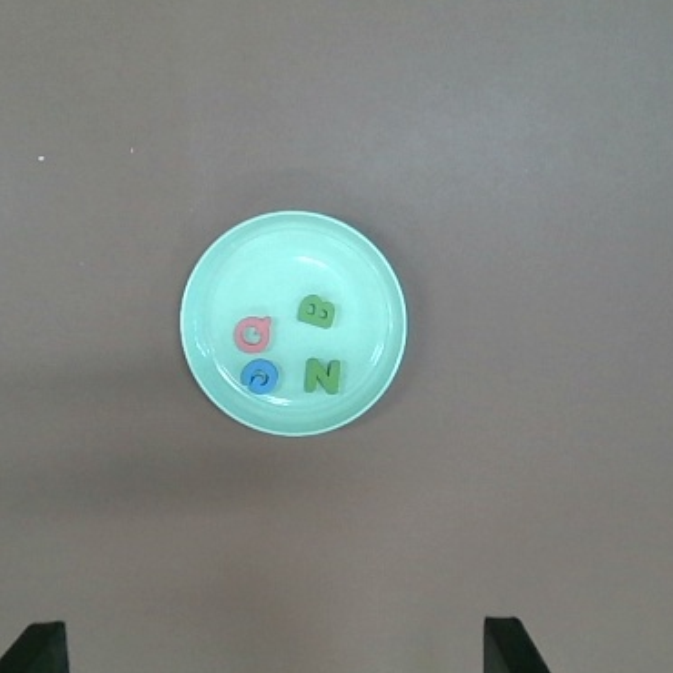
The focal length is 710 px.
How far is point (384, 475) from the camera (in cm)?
66.5
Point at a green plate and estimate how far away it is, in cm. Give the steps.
Pixel: (291, 304)
Endpoints: (214, 244), (373, 403)
Apparent size = sqrt((373 - 214)^2 + (403 - 244)^2) = 225 px
Real size: about 19.8 cm
Distance from the camera = focal length * real size / apparent size = 710 * 19.8 / 225 = 62.5 cm
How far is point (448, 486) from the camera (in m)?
0.665
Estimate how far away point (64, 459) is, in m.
0.672
